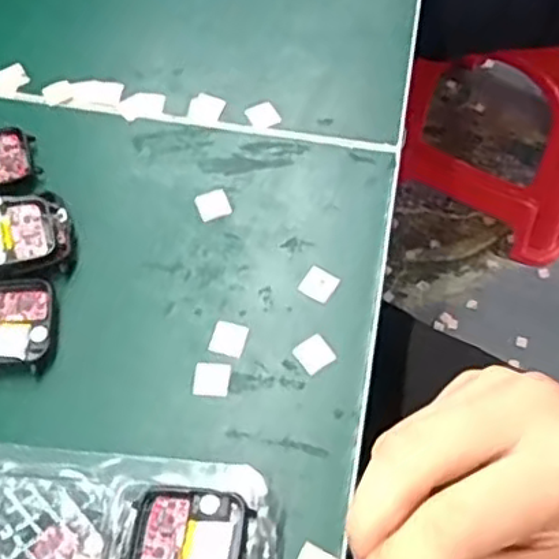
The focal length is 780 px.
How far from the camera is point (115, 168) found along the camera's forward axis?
1.372ft

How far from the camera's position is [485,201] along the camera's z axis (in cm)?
117.8

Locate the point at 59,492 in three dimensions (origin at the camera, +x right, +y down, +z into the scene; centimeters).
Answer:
(-8.9, 8.7, 32.1)

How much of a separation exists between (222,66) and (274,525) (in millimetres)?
270

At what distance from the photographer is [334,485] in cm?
34.2

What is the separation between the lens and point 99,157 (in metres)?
0.421

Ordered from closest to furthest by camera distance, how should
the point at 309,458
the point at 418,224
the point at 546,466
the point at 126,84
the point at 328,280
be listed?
the point at 546,466, the point at 309,458, the point at 328,280, the point at 126,84, the point at 418,224

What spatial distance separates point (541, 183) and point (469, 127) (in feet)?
0.963

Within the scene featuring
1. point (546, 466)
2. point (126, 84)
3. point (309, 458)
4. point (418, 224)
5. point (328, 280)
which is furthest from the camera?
point (418, 224)

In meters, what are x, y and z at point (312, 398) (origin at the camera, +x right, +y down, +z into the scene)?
(0.016, 0.055, 0.359)

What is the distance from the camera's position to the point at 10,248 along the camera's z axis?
37.9 cm

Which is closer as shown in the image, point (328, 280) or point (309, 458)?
point (309, 458)

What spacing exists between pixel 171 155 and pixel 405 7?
17.7 cm

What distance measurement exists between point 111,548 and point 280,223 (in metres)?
0.178

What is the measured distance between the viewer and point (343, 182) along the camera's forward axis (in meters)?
0.415

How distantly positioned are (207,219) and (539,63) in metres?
0.702

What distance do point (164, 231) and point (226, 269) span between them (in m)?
0.039

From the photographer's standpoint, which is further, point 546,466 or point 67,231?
point 67,231

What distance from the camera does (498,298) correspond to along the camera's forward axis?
121.4 centimetres

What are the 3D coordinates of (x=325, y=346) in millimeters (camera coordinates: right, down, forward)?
(22, 32, 369)

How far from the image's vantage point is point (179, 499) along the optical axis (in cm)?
31.0

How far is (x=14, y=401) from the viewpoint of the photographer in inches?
14.20
